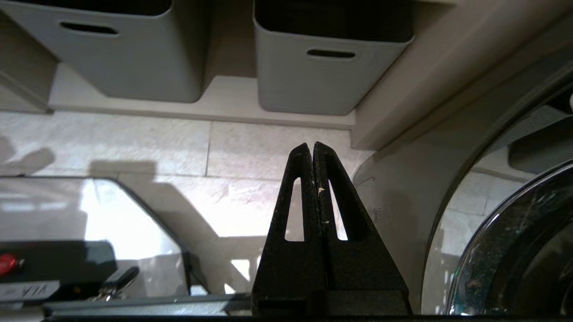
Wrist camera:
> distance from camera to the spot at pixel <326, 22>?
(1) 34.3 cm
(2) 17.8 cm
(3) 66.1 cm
(3)
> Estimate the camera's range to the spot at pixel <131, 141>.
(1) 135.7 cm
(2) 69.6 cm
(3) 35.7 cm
(2)
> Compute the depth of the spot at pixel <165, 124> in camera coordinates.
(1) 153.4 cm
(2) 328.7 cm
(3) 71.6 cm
(3)
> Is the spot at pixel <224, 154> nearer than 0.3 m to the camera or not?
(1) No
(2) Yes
(1)
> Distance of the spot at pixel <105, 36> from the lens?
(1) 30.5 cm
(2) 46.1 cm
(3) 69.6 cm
(2)
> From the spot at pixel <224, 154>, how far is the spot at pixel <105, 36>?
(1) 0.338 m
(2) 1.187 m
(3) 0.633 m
(1)
